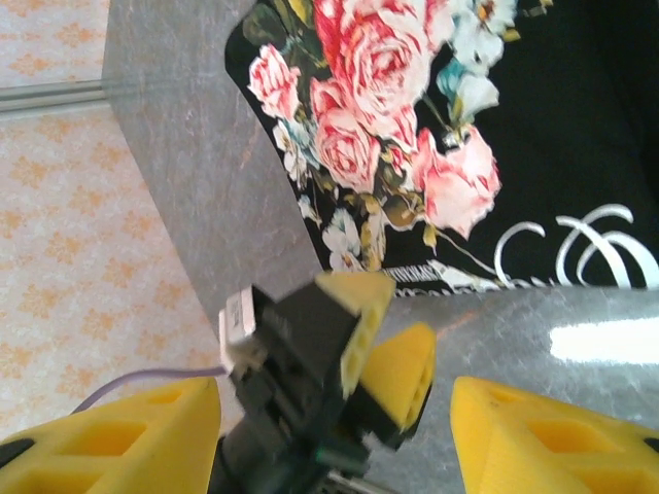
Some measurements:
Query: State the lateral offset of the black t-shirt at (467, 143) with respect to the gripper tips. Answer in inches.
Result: About 2.5 inches to the right.
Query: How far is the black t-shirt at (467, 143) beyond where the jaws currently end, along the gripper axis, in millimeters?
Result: The black t-shirt at (467, 143) is 121 millimeters ahead.
